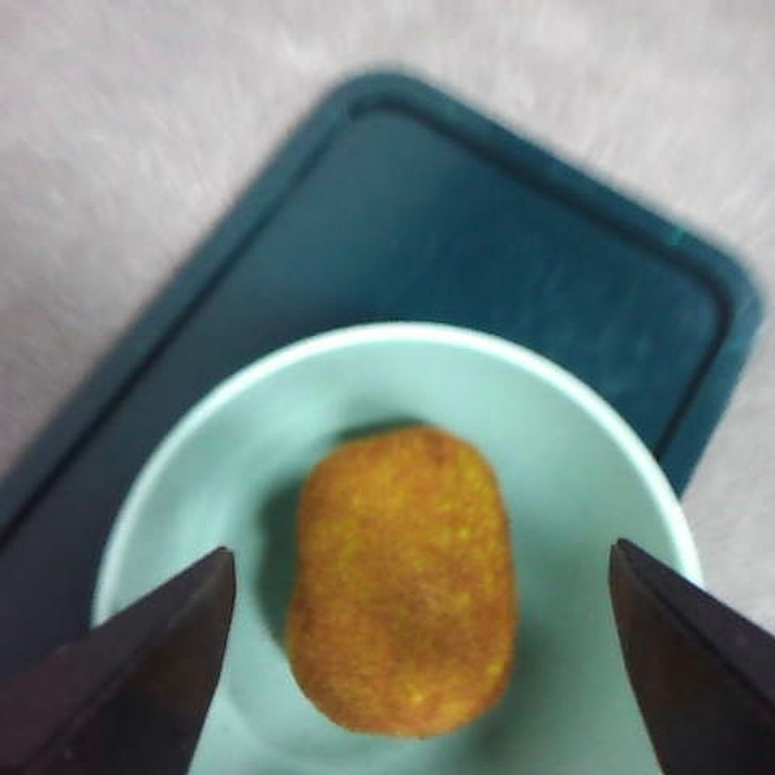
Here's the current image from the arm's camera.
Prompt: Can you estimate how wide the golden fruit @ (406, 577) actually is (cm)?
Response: I'd estimate 5.1 cm.

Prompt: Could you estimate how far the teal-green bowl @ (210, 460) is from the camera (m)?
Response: That's 0.170 m.

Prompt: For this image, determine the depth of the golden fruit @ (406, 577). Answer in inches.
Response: It's 6.4 in away.

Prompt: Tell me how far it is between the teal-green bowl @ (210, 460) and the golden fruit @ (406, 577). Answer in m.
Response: Close to 0.052 m.

